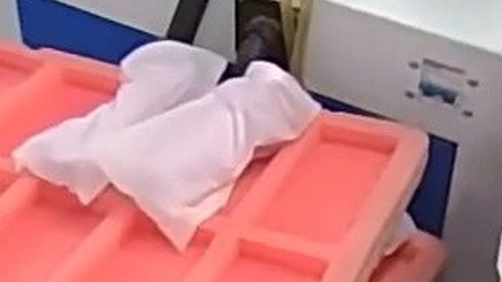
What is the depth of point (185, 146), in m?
0.750
